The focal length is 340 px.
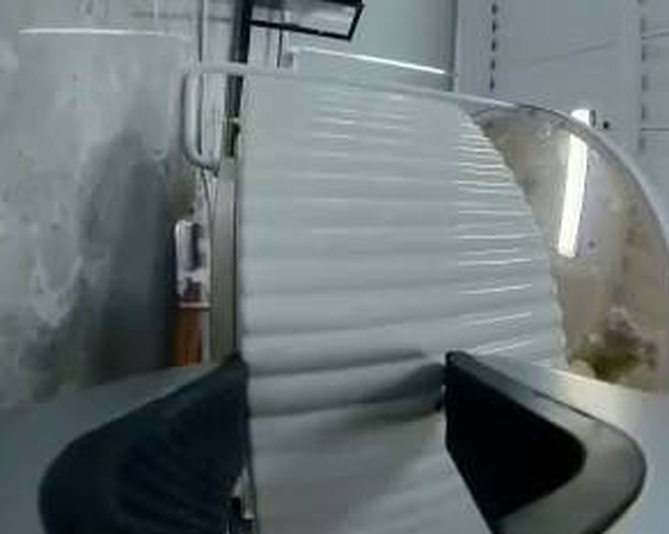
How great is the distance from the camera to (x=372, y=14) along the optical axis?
2995mm

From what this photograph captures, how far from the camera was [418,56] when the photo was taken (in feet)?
10.72

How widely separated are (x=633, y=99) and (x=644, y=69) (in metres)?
0.26

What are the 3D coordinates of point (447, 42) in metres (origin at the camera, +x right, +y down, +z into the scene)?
(1.313, -2.519, 3.264)

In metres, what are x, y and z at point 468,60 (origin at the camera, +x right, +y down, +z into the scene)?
(1.537, -2.281, 3.269)

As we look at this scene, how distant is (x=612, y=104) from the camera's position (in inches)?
79.17

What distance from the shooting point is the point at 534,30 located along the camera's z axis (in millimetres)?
2579

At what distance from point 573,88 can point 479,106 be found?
3.02 meters

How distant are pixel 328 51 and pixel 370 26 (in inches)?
22.03

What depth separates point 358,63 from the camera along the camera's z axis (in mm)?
3167

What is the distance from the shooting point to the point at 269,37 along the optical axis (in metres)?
2.76

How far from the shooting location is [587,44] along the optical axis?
209.5cm

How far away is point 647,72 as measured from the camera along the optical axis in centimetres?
169.7

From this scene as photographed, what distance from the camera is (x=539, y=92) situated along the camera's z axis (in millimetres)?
2731

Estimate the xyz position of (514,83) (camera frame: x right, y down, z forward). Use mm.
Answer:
(1919, -1860, 3017)
